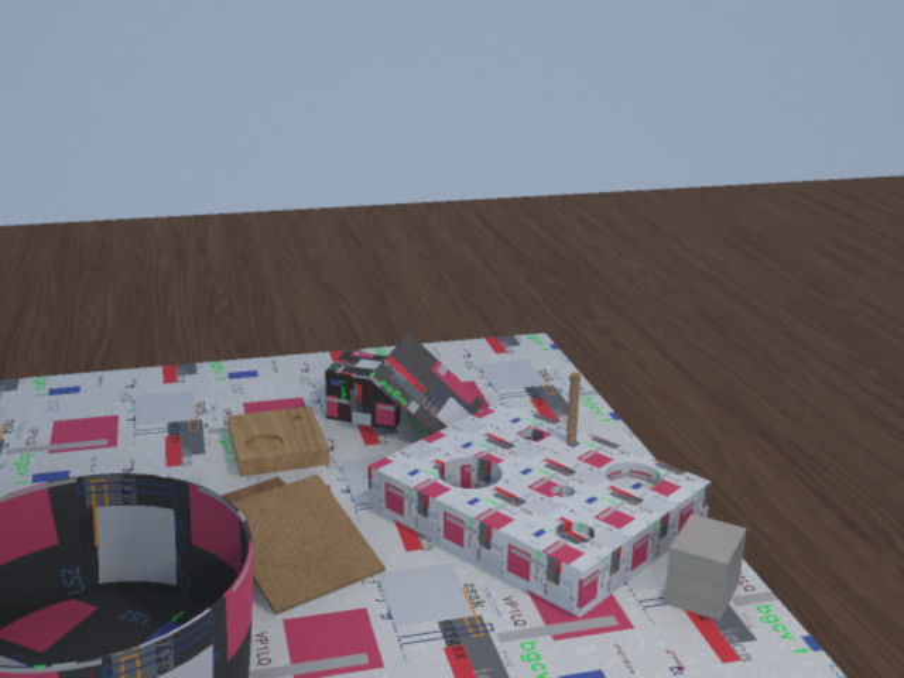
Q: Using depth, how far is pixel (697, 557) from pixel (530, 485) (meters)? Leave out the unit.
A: 0.157
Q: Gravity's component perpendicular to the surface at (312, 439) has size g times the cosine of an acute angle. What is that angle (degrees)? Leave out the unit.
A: 0
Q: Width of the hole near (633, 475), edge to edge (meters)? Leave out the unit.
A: 0.045
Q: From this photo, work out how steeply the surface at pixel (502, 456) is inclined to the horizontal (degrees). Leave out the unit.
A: 1
